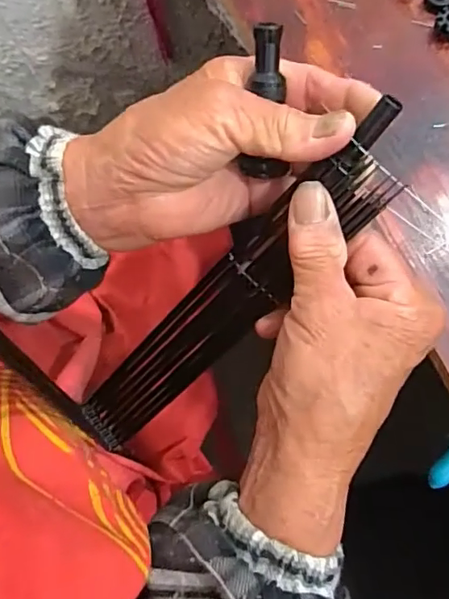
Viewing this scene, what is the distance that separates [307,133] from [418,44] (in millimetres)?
161

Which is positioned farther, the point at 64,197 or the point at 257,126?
the point at 64,197

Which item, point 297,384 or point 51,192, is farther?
point 51,192

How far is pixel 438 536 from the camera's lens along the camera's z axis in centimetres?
48.3

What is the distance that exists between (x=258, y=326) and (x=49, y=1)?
716mm

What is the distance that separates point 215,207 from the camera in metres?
0.26

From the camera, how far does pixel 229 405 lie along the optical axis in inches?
23.03

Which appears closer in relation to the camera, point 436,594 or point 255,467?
point 255,467

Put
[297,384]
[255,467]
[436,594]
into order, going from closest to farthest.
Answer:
[297,384] < [255,467] < [436,594]

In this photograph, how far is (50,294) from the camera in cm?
27.5

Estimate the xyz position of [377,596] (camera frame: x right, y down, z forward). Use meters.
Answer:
(0.136, 0.259, 0.473)

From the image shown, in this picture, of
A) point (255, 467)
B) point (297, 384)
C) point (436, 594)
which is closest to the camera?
point (297, 384)

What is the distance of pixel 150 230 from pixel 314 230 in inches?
3.01

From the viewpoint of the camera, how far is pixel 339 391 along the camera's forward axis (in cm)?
20.8

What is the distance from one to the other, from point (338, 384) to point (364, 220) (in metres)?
0.07

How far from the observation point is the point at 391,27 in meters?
0.33

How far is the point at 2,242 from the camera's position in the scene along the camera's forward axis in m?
0.24

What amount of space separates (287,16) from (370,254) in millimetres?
201

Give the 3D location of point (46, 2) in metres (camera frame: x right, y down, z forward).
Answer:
(-0.249, -0.421, 0.763)

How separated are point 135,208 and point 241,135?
0.194 feet

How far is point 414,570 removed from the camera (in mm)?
476

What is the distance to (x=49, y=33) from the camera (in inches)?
31.92

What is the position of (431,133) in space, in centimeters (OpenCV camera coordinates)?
(12.2, -9.7, 30.4)
